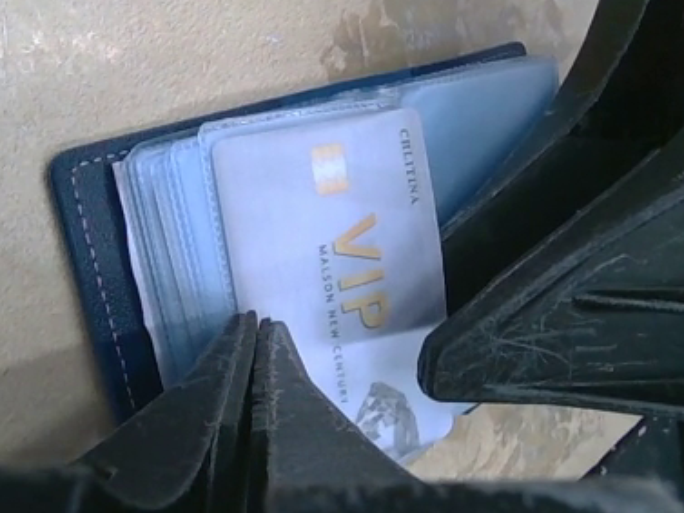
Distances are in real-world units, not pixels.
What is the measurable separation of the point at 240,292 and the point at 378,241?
0.119 feet

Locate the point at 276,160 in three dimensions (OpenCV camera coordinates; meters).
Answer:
(-0.014, -0.021, 0.150)

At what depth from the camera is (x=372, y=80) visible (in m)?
0.188

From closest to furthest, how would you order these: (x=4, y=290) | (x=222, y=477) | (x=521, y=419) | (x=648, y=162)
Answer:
(x=222, y=477) < (x=4, y=290) < (x=648, y=162) < (x=521, y=419)

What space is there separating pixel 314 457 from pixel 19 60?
8.9 cm

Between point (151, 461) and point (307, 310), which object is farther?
point (307, 310)

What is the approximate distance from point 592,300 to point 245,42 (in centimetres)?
9.3

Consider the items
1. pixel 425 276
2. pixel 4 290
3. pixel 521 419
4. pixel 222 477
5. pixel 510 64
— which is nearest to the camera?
pixel 222 477

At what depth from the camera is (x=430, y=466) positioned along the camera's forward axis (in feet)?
0.753

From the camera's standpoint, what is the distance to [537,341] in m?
0.150

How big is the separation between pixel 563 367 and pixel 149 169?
9.5 centimetres

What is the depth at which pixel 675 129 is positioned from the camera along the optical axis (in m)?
0.184

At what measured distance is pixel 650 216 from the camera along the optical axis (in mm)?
141

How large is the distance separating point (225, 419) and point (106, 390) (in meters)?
0.060

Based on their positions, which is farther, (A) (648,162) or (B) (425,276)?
(B) (425,276)

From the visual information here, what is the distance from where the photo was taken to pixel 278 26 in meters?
0.164

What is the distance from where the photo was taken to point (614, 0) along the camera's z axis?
0.616 feet

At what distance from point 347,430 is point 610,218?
82 millimetres

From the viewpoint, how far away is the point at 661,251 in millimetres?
150

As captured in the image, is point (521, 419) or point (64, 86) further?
point (521, 419)

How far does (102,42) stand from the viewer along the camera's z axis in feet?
0.433

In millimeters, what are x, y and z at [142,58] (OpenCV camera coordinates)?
(-40, -40, 139)

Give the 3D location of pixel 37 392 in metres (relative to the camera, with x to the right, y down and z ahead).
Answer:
(-0.058, 0.026, 0.131)
